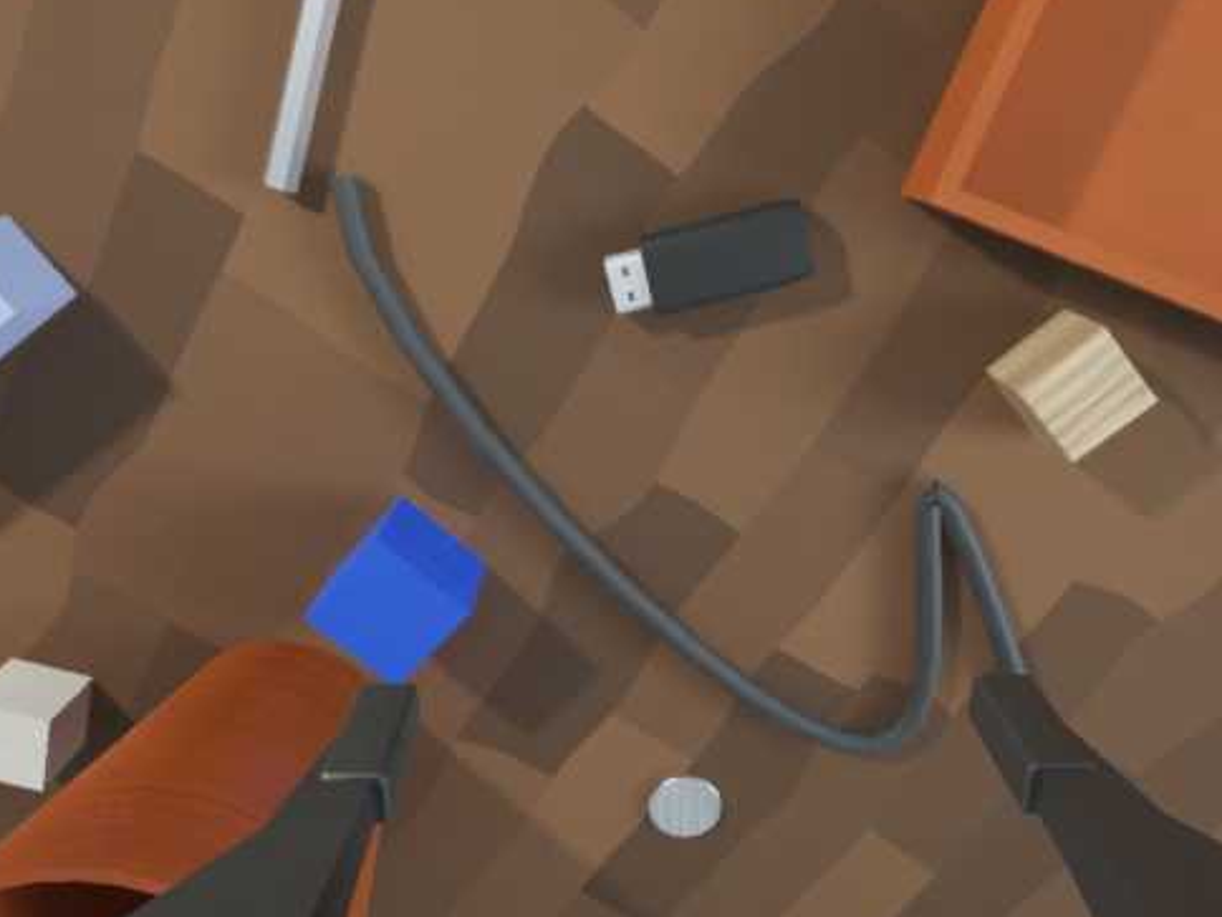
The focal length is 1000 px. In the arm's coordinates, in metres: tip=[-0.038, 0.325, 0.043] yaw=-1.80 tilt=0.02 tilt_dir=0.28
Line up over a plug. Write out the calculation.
Plug: pixel (713, 258)
Going straight down, the gripper lands at: (665, 448)
Error right in the image ≈ 0.011 m
Error up in the image ≈ 0.051 m
Image right, in the arm's axes = (cos(yaw), sin(yaw)) = (cos(-1.80), sin(-1.80)) = (-0.227, -0.974)
Image up, in the arm's axes = (-sin(yaw), cos(yaw)) = (0.974, -0.227)
Move = error right × image right + error up × image up = 0.011 × (-0.227, -0.974) + 0.051 × (0.974, -0.227) = (0.047, -0.022) m
Target = tip + move = (-0.038, 0.325) + (0.047, -0.022) = (0.009, 0.303) m
Distance to move = √(0.047² + (-0.022)²) = 0.052 m
Already lined up (within 0.02 m)? 0.052 ≥ 0.02, so no
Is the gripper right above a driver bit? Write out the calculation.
Driver bit: pixel (304, 74)
Going straight down, the gripper lands at: (665, 448)
Error right in the image ≈ -0.083 m
Error up in the image ≈ 0.093 m
Image right, in the arm's axes = (cos(yaw), sin(yaw)) = (cos(-1.80), sin(-1.80)) = (-0.227, -0.974)
Image up, in the arm's axes = (-sin(yaw), cos(yaw)) = (0.974, -0.227)
Move = error right × image right + error up × image up = -0.083 × (-0.227, -0.974) + 0.093 × (0.974, -0.227) = (0.109, 0.060) m
Target = tip + move = (-0.038, 0.325) + (0.109, 0.060) = (0.071, 0.385) m
Distance to move = √(0.109² + 0.060²) = 0.124 m
Lined up (within 0.02 m)? 0.124 ≥ 0.02, so no
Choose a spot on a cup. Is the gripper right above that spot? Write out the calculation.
Cup: pixel (114, 834)
Going straight down, the gripper lands at: (665, 448)
Error right in the image ≈ -0.109 m
Error up in the image ≈ -0.045 m
Image right, in the arm's axes = (cos(yaw), sin(yaw)) = (cos(-1.80), sin(-1.80)) = (-0.227, -0.974)
Image up, in the arm's axes = (-sin(yaw), cos(yaw)) = (0.974, -0.227)
Move = error right × image right + error up × image up = -0.109 × (-0.227, -0.974) + (-0.045) × (0.974, -0.227) = (-0.019, 0.116) m
Target = tip + move = (-0.038, 0.325) + (-0.019, 0.116) = (-0.057, 0.441) m
Distance to move = √((-0.019)² + 0.116²) = 0.118 m
Lined up (within 0.02 m)? 0.118 ≥ 0.02, so no
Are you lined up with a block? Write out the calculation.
Block: pixel (397, 592)
Going straight down, the gripper lands at: (665, 448)
Error right in the image ≈ -0.068 m
Error up in the image ≈ -0.027 m
Image right, in the arm's axes = (cos(yaw), sin(yaw)) = (cos(-1.80), sin(-1.80)) = (-0.227, -0.974)
Image up, in the arm's axes = (-sin(yaw), cos(yaw)) = (0.974, -0.227)
Move = error right × image right + error up × image up = -0.068 × (-0.227, -0.974) + (-0.027) × (0.974, -0.227) = (-0.011, 0.072) m
Target = tip + move = (-0.038, 0.325) + (-0.011, 0.072) = (-0.049, 0.397) m
Distance to move = √((-0.011)² + 0.072²) = 0.073 m
Lined up (within 0.02 m)? 0.073 ≥ 0.02, so no
